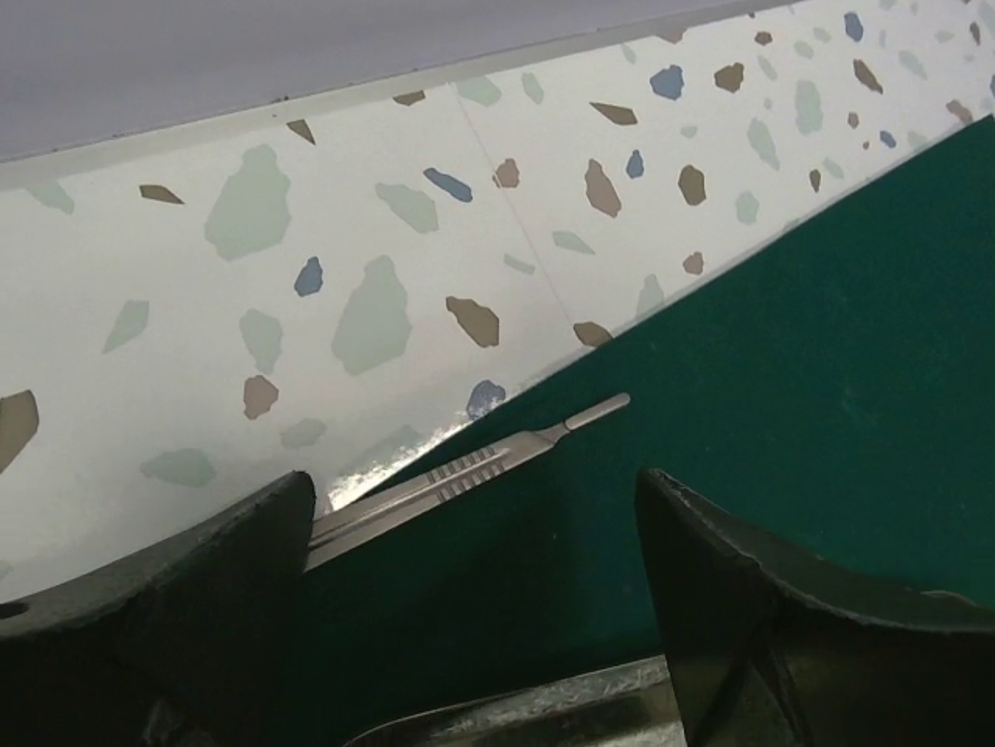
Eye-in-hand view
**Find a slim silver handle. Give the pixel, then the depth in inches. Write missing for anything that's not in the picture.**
(467, 464), 7 inches

